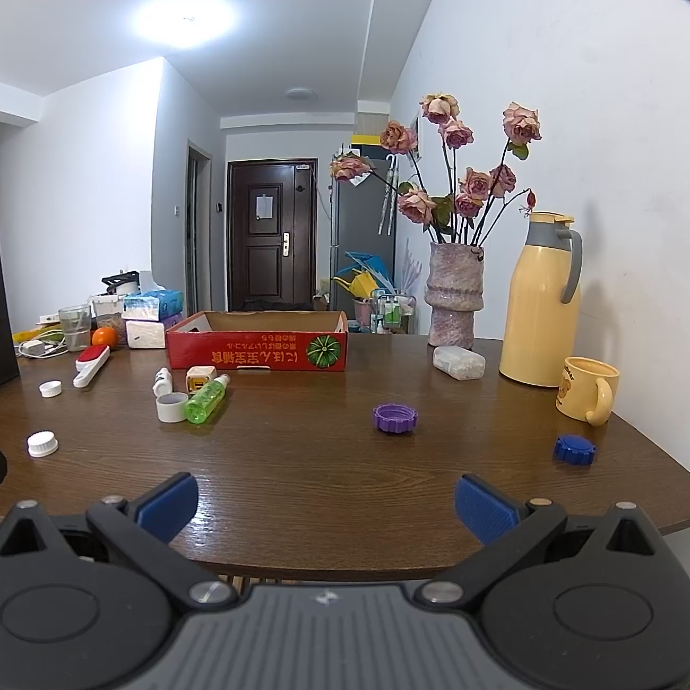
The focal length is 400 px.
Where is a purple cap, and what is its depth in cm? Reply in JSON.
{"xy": [395, 418], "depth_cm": 47.6}
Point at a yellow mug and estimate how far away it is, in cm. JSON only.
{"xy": [587, 396], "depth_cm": 49.4}
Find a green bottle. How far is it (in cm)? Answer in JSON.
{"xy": [206, 401], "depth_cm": 50.1}
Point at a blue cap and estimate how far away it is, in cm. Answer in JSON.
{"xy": [574, 450], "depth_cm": 39.6}
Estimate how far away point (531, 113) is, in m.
0.524
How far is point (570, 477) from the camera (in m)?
0.371
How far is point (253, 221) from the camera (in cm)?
482.1
